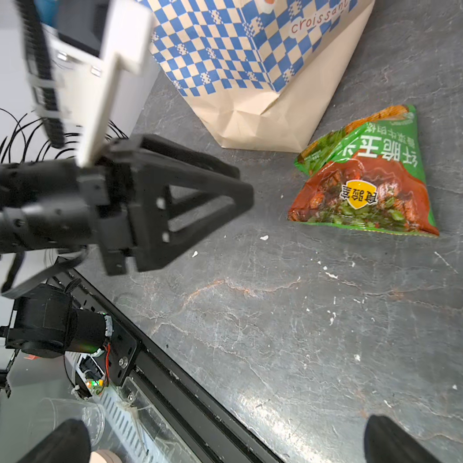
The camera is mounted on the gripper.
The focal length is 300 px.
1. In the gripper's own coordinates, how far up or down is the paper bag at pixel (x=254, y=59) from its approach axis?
up by 4.8 inches
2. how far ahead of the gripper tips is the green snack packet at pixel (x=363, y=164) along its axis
7.8 inches
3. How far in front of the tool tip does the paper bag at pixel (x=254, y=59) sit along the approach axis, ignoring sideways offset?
10.6 inches
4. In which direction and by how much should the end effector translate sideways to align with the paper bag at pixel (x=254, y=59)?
right by 1.2 inches
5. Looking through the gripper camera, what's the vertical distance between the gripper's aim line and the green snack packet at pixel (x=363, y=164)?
up by 1.7 inches
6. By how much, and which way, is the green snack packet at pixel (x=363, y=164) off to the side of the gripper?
right by 4.7 inches
